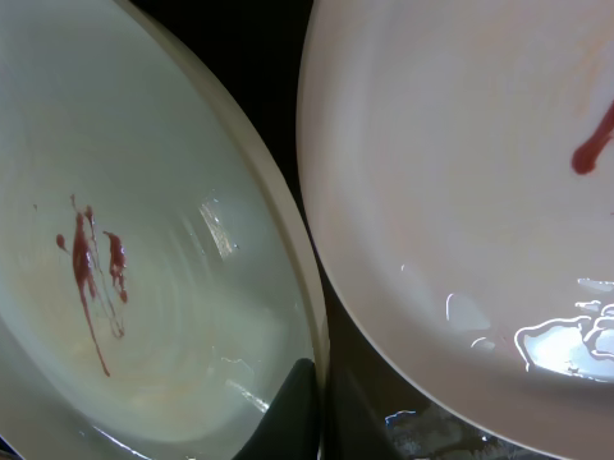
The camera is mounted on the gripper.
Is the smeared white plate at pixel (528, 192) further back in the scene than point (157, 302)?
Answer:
No
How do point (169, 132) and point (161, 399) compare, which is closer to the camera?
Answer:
Point (169, 132)
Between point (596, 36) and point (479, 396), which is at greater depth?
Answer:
Point (479, 396)
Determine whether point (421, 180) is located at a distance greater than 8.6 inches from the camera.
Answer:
No
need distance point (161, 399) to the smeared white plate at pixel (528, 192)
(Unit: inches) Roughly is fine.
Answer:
6 inches
